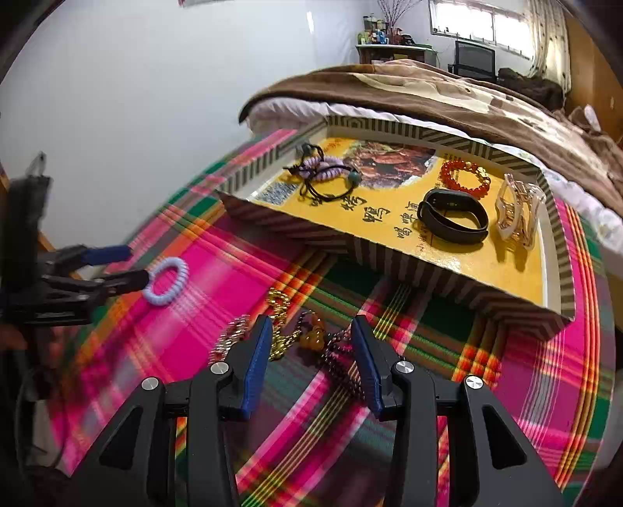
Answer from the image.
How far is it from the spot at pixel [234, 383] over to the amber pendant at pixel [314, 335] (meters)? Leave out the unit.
0.07

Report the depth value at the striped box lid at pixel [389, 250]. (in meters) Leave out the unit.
0.14

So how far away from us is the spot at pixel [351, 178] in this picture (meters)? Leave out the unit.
0.23

